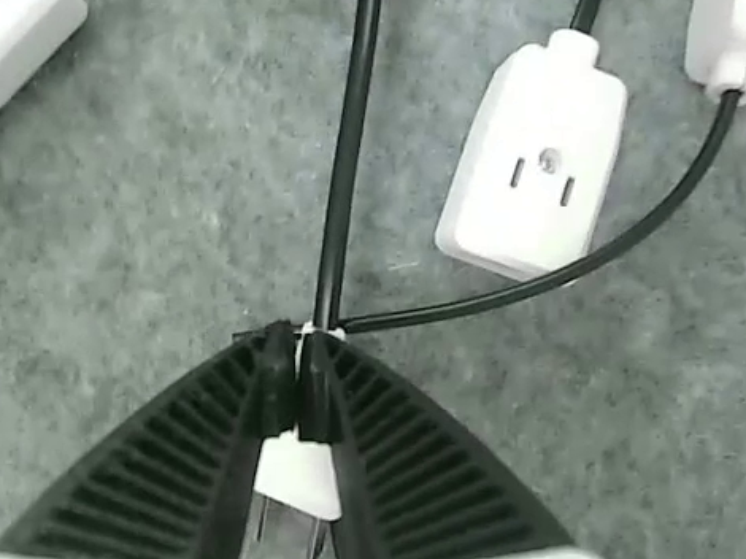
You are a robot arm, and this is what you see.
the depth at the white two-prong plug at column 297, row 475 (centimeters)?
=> roughly 13.7cm
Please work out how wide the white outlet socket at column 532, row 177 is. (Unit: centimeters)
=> roughly 3.2cm
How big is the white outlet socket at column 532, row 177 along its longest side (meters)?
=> roughly 0.056m
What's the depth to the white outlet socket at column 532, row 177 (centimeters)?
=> roughly 15.5cm
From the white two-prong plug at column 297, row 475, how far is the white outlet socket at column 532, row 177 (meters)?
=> roughly 0.078m
